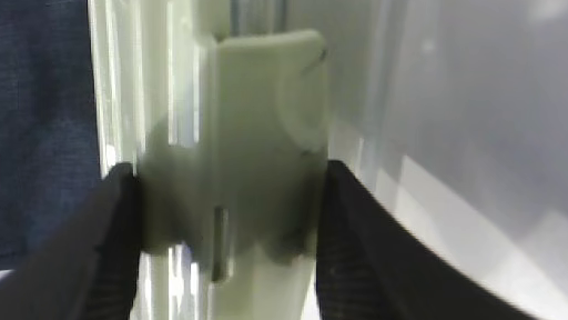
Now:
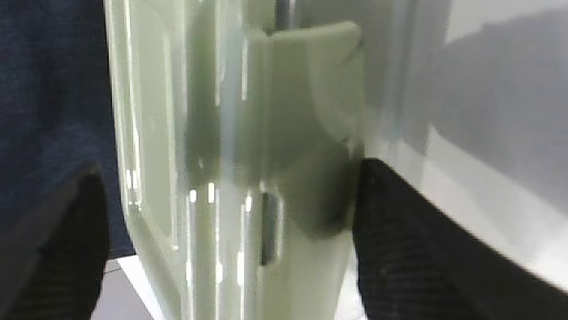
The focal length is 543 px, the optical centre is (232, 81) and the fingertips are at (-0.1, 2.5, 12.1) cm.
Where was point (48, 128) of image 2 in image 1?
[43, 123]
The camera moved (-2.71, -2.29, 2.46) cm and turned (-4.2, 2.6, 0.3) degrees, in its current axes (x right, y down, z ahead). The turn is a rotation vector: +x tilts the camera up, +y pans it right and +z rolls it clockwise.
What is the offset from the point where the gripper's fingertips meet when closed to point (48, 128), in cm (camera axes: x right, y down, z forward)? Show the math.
Match in image 1: (43, 123)
Lens distortion: small
Corrected for the turn = (43, 123) rotated by (4.2, -2.6, -0.3) degrees = (16, 85)
Shift in y = 85 − 128 = -43 px
Pixels from centre = 85 − 81 = 4 px
Depth = (focal length × move down − pixels from centre × move ahead) ÷ shift = (543 × (-2.29) − 4 × 2.46) ÷ (-43) = (-1243.47 − 9.84) ÷ (-43) = -1253.31 ÷ (-43) = 29.1 cm
Right of the camera = (x − centre x) × depth ÷ focal length = (48 − 232) × 29.1 ÷ 543 = -9.9 cm
Down from the camera = (y − centre y) × depth ÷ focal length = (128 − 81) × 29.1 ÷ 543 = 2.5 cm
From the fingertips = (right, down, depth) − fingertips = (-9.9, 2.5, 29.1) − (-0.1, 2.5, 12.1) = (-9.8, 0.0, 17.0) cm
If I closed now, would that point be between the fingertips? no
